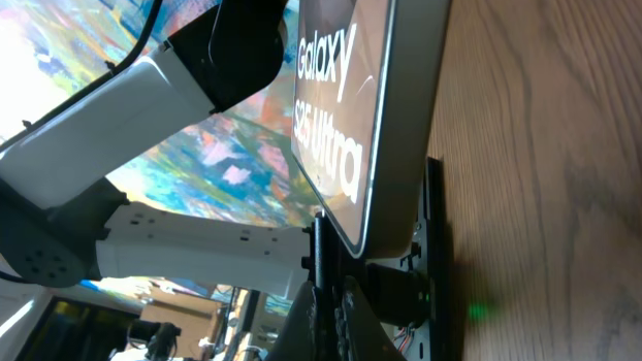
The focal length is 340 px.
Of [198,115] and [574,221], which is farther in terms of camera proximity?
[574,221]

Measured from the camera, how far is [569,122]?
0.305 meters

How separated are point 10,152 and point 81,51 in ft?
2.933

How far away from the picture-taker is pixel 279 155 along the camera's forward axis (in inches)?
46.60

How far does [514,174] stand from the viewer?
34.6 cm

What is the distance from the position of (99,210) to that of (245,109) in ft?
2.496

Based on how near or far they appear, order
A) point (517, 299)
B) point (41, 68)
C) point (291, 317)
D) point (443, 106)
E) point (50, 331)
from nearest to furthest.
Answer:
1. point (291, 317)
2. point (517, 299)
3. point (443, 106)
4. point (41, 68)
5. point (50, 331)

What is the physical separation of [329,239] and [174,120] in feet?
0.632

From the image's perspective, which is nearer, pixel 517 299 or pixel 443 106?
pixel 517 299

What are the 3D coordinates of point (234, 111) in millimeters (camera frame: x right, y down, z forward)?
(-268, -214, 1042)

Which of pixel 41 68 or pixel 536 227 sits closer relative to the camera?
pixel 536 227

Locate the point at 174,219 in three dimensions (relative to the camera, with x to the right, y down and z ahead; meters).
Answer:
(-0.144, 0.038, 0.328)

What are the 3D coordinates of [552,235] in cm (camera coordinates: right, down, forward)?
(19.7, 4.7, 28.3)

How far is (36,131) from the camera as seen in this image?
240 millimetres

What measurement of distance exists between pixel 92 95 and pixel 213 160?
3.527 ft

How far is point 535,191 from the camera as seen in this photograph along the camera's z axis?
316 mm

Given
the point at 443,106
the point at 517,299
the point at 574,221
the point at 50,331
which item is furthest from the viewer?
the point at 50,331

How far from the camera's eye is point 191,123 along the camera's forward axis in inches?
9.59

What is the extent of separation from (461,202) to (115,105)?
375 millimetres

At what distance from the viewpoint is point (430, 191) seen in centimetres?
45.4

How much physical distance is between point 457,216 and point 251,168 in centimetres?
97.4

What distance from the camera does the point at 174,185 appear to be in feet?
4.850

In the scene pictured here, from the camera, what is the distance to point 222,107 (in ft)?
0.766
